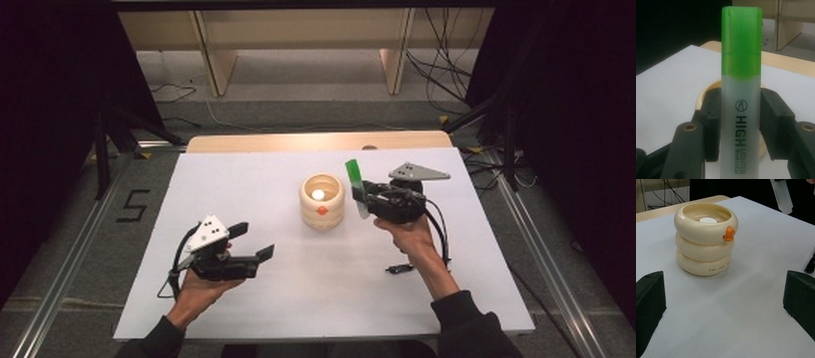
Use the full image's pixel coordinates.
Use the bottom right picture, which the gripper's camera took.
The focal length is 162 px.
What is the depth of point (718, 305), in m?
0.24
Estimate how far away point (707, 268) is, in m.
0.27
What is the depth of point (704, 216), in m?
0.29
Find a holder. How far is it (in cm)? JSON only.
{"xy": [706, 238], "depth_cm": 22.9}
